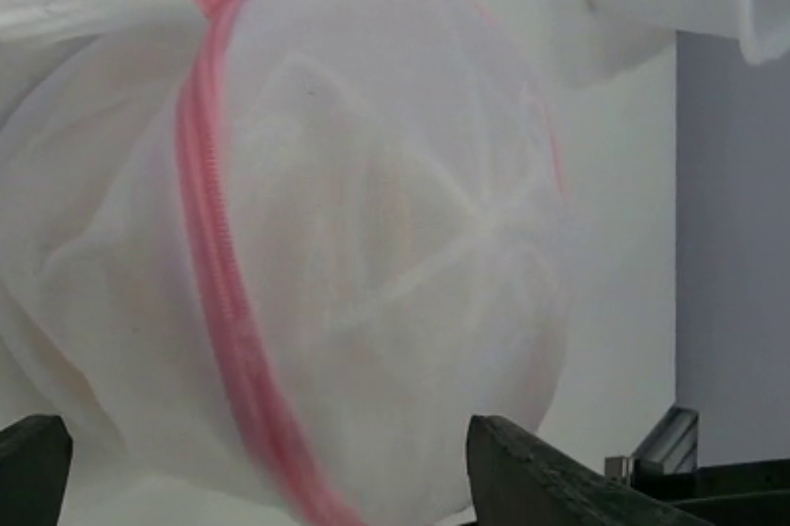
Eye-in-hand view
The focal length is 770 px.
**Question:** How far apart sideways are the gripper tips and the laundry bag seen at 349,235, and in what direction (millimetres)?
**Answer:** Close to 18 millimetres to the right.

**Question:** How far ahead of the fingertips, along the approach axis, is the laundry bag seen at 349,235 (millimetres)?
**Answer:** The laundry bag seen at 349,235 is 42 millimetres ahead.

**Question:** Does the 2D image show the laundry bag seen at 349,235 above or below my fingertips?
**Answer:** The laundry bag seen at 349,235 appears above the fingertips in the 2D image.

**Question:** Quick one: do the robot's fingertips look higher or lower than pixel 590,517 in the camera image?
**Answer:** The robot's fingertips are higher in the camera image.

